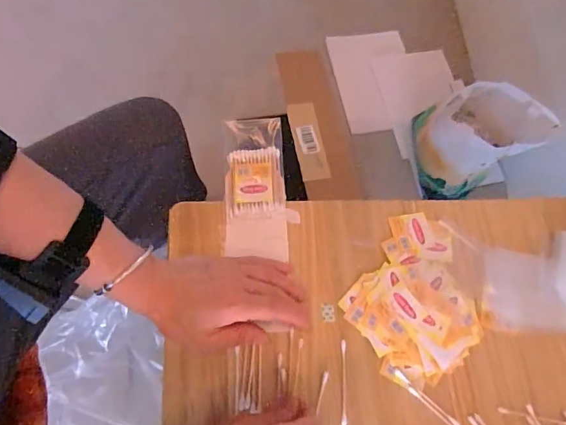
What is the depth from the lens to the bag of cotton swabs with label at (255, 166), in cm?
47.9
